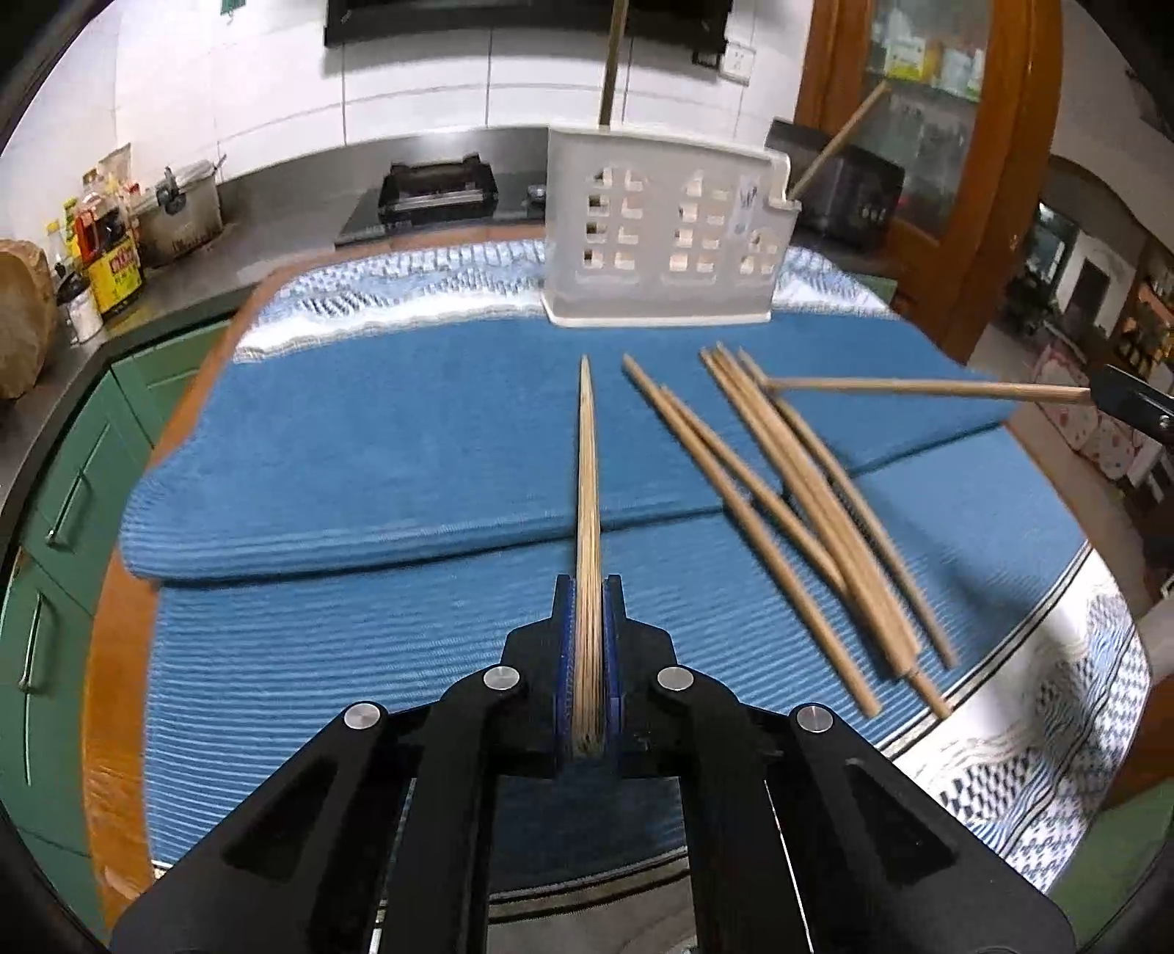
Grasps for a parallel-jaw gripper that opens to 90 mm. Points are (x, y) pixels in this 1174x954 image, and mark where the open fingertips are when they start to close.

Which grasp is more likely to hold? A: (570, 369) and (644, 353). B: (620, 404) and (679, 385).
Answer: B

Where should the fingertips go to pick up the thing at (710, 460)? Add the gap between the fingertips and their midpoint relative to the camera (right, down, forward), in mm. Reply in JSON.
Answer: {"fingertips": [[627, 424], [704, 400]], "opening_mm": 57, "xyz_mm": [43, -35, 250]}

